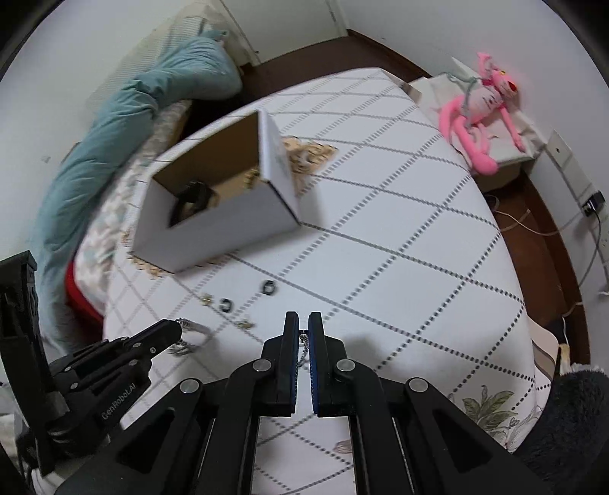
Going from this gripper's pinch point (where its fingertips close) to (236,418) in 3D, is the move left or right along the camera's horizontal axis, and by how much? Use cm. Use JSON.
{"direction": "left", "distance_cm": 1.8}

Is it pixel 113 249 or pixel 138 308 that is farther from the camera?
pixel 113 249

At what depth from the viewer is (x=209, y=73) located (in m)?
0.73

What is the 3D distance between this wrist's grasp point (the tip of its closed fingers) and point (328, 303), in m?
0.06

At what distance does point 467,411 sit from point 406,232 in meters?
0.16

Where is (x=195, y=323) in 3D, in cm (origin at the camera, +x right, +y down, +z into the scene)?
(-11.5, 6.8, 22.6)

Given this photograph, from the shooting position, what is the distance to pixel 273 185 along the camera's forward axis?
16.7cm

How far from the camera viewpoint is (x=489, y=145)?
41.9cm

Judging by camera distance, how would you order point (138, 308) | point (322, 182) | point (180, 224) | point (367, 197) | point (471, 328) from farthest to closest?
1. point (138, 308)
2. point (322, 182)
3. point (367, 197)
4. point (180, 224)
5. point (471, 328)

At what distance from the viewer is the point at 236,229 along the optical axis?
0.21 metres

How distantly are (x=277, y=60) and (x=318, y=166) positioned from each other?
2100mm

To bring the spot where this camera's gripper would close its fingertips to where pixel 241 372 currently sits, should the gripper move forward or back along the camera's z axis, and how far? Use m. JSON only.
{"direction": "back", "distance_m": 0.061}

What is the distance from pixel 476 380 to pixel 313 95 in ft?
1.36

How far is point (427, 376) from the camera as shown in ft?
0.46

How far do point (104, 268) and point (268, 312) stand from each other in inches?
16.41

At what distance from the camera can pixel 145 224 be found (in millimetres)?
234

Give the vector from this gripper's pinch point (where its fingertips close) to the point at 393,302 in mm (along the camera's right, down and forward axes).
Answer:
(68, -3, 40)

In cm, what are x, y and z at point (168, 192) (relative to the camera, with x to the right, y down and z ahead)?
(-18.9, -9.3, 28.2)

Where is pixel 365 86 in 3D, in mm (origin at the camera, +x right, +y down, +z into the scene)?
(96, -266, 281)

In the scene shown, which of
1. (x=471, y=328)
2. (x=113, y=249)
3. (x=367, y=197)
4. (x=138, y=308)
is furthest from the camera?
(x=113, y=249)

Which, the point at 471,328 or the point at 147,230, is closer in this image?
the point at 471,328

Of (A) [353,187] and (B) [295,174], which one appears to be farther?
(B) [295,174]

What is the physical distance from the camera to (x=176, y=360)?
21.7cm

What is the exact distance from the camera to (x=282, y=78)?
4.216ft

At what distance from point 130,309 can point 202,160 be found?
0.787ft

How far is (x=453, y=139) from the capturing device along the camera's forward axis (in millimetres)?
456

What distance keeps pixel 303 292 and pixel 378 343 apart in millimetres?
75
